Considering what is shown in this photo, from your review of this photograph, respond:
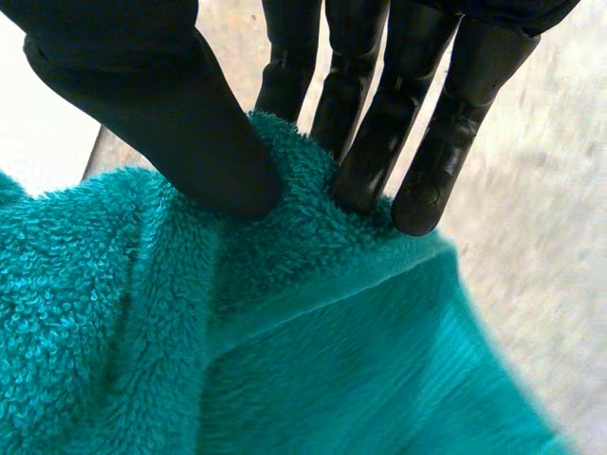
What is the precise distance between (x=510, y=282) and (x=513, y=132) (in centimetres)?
23.1

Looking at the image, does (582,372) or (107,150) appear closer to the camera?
(582,372)

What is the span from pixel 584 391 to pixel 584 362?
0.126 ft

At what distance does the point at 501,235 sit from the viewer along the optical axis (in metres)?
0.560

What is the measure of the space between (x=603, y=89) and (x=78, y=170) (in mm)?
1007

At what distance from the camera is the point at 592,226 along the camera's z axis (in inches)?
20.55

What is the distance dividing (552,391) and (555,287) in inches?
5.61

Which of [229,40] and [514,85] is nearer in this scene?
[514,85]

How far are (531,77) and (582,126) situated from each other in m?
0.106

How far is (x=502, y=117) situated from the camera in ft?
1.907

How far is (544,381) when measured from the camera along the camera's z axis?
0.517 metres

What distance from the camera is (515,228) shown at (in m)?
0.554

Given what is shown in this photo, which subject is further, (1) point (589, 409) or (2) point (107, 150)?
(2) point (107, 150)

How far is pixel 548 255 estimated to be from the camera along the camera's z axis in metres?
0.535

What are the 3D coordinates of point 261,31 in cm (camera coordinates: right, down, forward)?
(-8.0, -39.5, 76.2)

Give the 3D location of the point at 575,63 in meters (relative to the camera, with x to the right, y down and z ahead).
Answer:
(0.414, -0.243, 0.557)

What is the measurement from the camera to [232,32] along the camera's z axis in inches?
30.91

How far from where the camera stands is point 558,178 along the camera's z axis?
0.544 m

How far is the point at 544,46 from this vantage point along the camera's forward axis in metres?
0.575

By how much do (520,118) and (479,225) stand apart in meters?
0.176

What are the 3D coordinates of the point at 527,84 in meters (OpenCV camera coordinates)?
(0.354, -0.217, 0.575)
